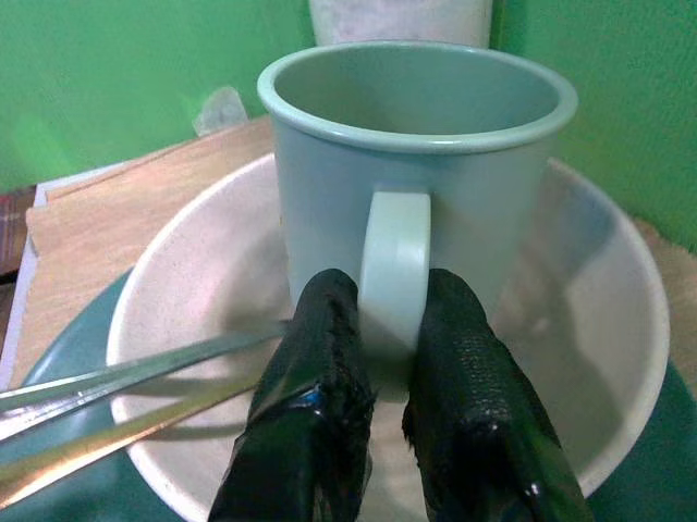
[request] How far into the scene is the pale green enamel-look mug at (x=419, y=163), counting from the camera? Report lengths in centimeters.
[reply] About 8.9 cm.
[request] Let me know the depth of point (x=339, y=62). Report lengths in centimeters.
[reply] About 14.6 cm.
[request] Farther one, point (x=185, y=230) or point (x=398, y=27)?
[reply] Point (x=398, y=27).
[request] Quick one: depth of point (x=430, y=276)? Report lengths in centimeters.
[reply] About 8.6 cm.
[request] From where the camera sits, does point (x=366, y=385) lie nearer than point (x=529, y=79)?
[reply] Yes.
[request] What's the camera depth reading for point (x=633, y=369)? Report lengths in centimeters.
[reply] About 10.5 cm.
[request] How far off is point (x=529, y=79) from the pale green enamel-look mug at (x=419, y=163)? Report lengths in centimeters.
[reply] About 6.9 cm.
